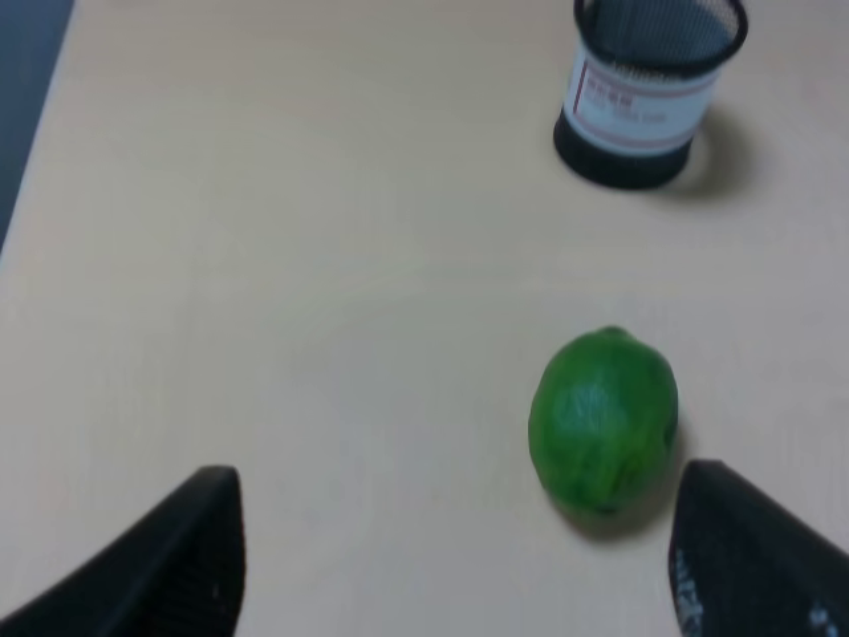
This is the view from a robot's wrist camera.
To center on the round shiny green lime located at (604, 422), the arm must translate right.
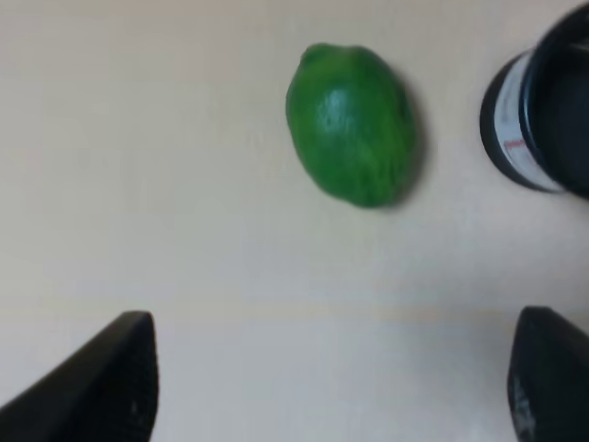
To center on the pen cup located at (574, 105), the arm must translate right.
